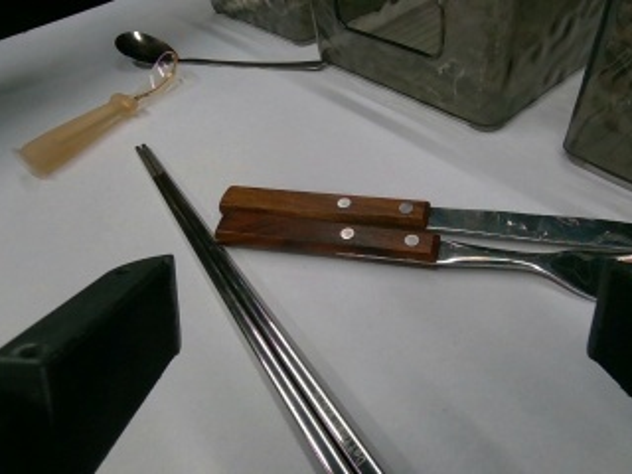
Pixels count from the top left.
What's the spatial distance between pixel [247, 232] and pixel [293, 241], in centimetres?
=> 2.1 cm
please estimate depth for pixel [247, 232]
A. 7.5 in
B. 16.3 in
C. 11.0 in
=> A. 7.5 in
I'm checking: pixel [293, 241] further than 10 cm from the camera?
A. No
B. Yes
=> B. Yes
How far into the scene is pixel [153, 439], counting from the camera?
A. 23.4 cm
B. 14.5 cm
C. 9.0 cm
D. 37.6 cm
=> B. 14.5 cm
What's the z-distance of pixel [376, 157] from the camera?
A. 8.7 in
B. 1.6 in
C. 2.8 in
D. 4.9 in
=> A. 8.7 in
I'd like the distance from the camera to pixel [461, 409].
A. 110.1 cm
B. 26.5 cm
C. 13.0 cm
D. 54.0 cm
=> C. 13.0 cm
